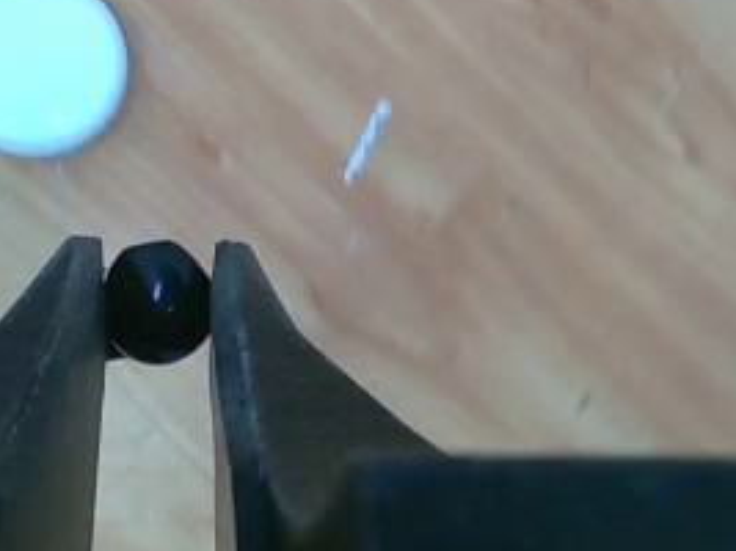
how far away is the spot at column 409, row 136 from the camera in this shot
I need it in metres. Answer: Close to 0.323 m.
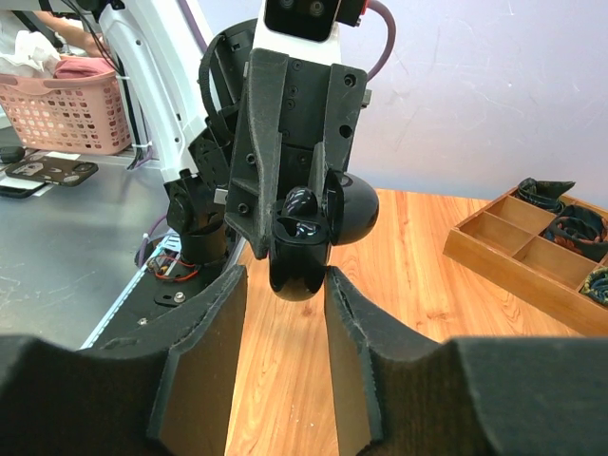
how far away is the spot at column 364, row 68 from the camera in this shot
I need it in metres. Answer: Close to 0.648 m.
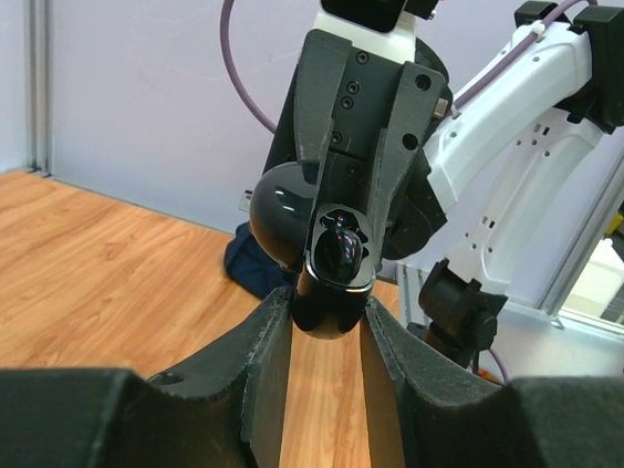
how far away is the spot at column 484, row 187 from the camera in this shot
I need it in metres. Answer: Close to 0.757 m.
